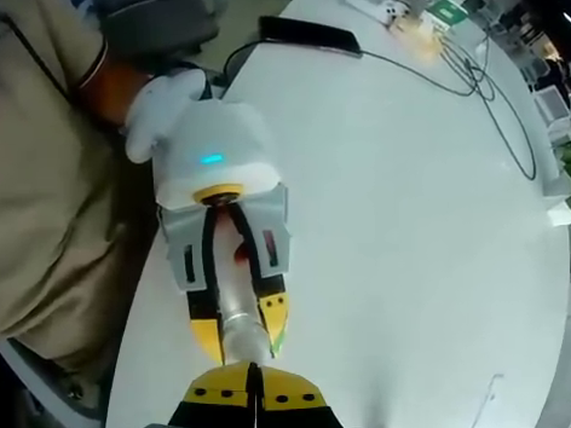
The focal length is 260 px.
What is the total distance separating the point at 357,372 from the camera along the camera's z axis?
0.740 feet

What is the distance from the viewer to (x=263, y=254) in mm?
179

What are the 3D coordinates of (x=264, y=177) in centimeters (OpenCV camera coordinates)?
(-1.1, -2.0, 13.5)

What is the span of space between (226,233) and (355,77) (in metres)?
0.29

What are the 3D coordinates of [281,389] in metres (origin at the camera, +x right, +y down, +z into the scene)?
(0.000, 0.064, 0.078)

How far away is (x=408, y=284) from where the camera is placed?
0.27 meters

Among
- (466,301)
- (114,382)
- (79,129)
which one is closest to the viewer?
(114,382)

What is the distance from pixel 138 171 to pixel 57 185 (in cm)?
11.0

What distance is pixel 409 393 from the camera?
232 millimetres

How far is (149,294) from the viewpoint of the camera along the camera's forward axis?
20.4cm

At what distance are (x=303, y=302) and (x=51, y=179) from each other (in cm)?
28.0

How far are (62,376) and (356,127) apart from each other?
1.744 ft

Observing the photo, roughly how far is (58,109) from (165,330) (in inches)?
10.26

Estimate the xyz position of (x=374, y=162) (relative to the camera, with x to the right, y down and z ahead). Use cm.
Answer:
(10.8, -6.4, 29.6)

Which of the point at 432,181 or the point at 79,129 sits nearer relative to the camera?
the point at 79,129

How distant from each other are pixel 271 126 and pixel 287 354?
238mm

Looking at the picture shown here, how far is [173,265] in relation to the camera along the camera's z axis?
16.9cm

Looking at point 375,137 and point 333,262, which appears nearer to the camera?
point 333,262

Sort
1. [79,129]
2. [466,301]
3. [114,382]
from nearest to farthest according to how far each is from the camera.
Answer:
[114,382] → [79,129] → [466,301]

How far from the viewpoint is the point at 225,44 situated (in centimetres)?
114.2

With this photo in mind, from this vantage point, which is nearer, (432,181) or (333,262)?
(333,262)

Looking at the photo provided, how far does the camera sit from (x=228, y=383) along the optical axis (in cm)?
7.9

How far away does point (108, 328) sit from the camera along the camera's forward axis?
0.21 m
